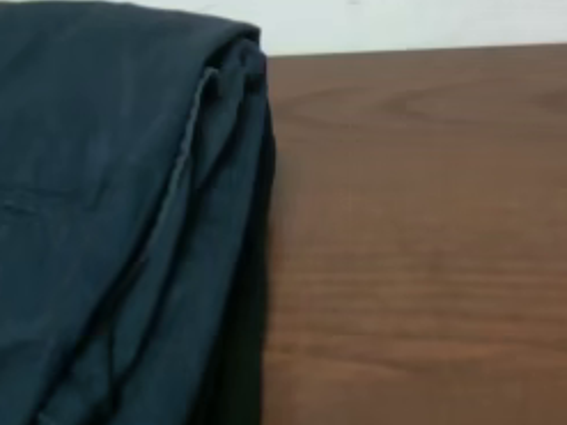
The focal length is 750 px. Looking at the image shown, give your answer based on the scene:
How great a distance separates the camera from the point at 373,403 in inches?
12.18

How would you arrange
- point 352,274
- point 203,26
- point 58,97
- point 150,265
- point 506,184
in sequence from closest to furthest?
point 150,265 < point 58,97 < point 203,26 < point 352,274 < point 506,184

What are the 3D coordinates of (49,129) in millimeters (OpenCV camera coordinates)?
(-91, -33, 296)

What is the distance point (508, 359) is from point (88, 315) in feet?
0.588

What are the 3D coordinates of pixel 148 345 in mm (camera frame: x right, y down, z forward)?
(-44, 44, 256)

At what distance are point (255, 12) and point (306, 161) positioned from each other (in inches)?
7.34

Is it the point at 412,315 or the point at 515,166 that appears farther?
the point at 515,166

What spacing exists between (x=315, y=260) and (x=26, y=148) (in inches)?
6.20

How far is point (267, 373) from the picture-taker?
1.076ft

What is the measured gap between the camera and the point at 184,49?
323mm

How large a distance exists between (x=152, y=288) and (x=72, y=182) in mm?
51

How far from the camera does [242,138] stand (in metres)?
0.331

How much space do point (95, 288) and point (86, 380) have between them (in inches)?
1.18

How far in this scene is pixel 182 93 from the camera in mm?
303

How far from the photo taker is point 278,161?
1.543 ft

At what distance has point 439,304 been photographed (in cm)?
35.4

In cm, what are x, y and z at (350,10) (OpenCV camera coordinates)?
(5.4, -16.4, 59.3)

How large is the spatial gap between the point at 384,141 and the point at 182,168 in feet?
0.740

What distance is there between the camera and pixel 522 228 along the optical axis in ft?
1.297

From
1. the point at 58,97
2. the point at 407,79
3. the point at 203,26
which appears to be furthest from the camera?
the point at 407,79

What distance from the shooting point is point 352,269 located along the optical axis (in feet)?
1.246

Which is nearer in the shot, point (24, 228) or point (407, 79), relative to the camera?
point (24, 228)

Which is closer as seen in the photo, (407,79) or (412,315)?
(412,315)
